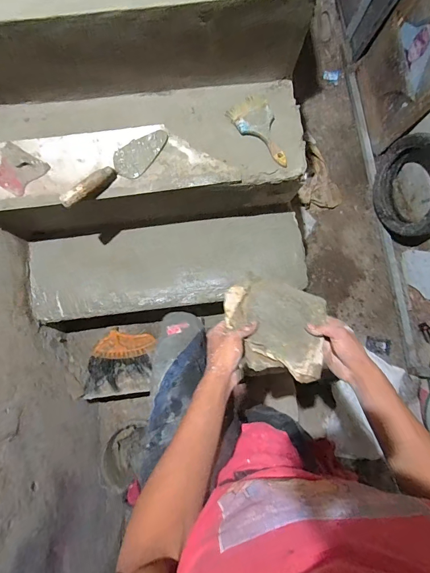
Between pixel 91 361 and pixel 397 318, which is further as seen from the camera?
pixel 397 318

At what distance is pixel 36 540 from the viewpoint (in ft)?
3.273

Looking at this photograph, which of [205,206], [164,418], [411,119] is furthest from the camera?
[411,119]

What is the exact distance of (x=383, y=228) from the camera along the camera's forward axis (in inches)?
69.05

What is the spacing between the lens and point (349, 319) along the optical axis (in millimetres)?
1789

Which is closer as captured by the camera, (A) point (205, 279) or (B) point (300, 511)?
(B) point (300, 511)

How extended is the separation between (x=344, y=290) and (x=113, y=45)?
5.041 feet

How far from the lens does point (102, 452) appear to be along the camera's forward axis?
1.343 meters

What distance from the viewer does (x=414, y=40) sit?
150.3 cm

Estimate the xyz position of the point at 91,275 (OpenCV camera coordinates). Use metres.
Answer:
(-0.397, -0.038, 1.086)

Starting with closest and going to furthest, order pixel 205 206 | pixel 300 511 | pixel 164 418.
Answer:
pixel 300 511, pixel 164 418, pixel 205 206

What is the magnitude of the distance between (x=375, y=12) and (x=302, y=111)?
62.3 centimetres

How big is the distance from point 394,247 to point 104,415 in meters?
1.643

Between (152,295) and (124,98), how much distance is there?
1.860ft

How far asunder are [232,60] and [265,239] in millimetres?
513

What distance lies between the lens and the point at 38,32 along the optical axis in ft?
2.222

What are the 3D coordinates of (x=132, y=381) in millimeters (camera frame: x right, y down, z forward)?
(-304, 343, 1268)

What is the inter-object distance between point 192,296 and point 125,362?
1.291 ft

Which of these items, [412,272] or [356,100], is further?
[356,100]

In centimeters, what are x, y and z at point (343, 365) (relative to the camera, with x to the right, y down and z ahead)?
(23.4, 14.0, 61.5)

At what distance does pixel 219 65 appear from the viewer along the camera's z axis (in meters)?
0.754

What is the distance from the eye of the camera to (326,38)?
2104mm

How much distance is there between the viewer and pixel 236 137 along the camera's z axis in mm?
843
